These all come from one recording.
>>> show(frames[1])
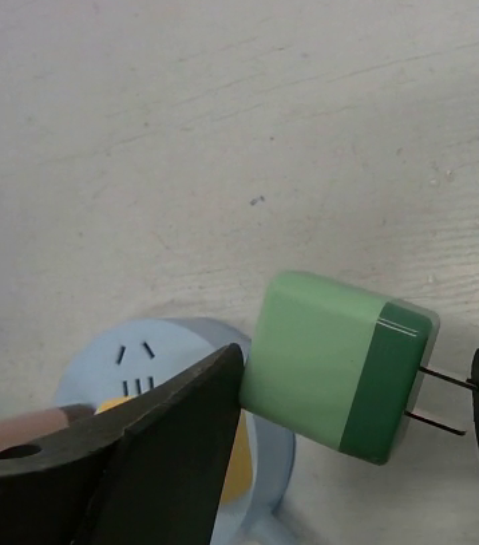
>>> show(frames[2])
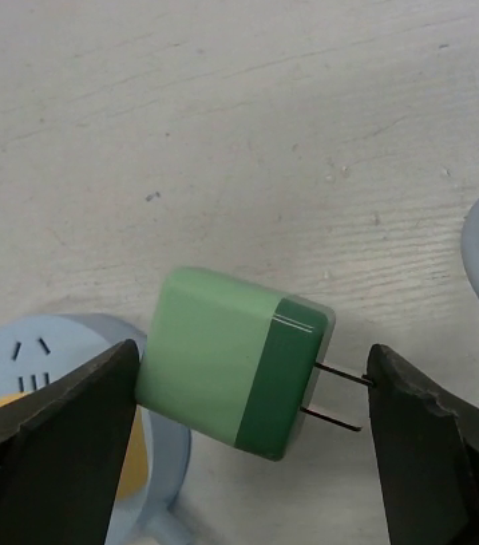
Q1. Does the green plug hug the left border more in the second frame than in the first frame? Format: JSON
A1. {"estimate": "yes"}

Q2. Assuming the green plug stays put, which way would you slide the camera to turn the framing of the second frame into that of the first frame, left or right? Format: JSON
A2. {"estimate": "left"}

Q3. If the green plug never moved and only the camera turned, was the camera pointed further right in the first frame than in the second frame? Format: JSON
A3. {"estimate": "no"}

